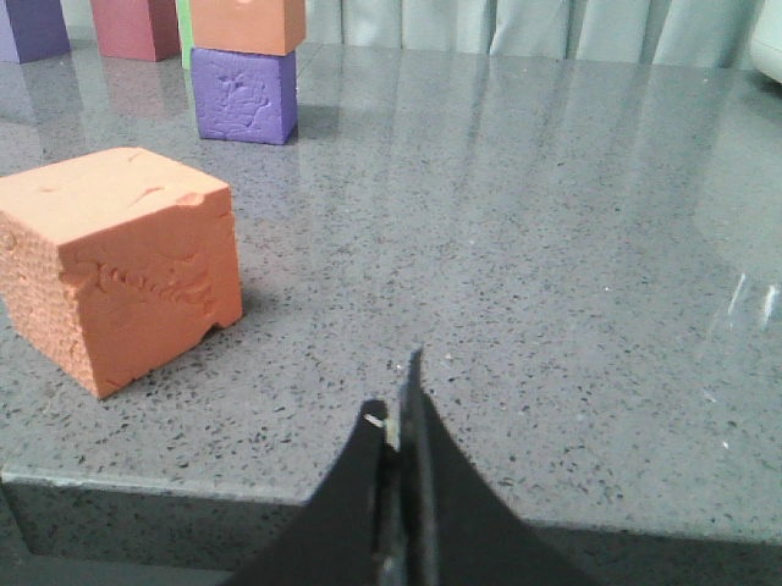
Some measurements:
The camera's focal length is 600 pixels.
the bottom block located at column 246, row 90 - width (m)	0.068
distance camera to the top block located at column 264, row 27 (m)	0.376
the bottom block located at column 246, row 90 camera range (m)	0.399
